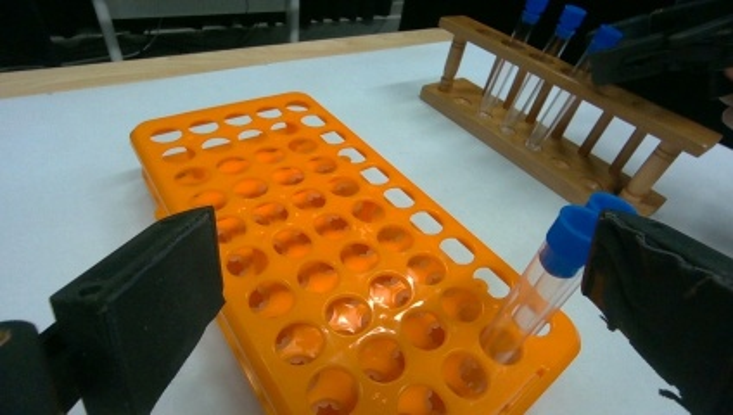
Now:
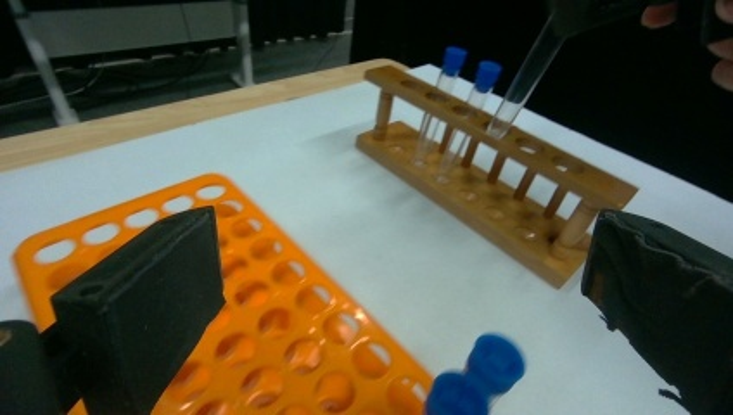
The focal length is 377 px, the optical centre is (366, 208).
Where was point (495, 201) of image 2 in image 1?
[560, 154]
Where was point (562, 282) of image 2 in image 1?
hidden
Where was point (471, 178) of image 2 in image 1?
[534, 133]
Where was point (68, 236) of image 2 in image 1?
[175, 125]
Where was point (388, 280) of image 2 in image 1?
[454, 210]
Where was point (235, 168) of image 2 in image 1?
hidden
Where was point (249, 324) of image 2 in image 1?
[343, 208]
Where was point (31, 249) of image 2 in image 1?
[145, 132]
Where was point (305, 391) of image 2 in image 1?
[397, 264]
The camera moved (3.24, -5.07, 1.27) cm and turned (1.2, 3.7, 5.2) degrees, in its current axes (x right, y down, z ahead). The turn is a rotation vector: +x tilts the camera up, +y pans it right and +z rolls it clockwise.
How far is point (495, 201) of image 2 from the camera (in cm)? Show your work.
Match in image 1: (560, 154)
Lens distortion: small
Corrected for the turn = (560, 154) rotated by (-1.2, -3.7, -5.2) degrees = (525, 148)
Disparity in y = 148 − 201 = -53 px
Pixels from centre = 148 − 208 = -60 px
Depth = (focal length × move down − pixels from centre × move ahead) ÷ disparity = (377 × (-5.07) − (-60) × 1.27) ÷ (-53) = (-1911.39 − (-76.2)) ÷ (-53) = -1835.19 ÷ (-53) = 34.6 cm
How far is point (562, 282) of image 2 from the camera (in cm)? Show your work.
Match in image 1: hidden, so can't triangulate
Depth ≈ 28.4 cm
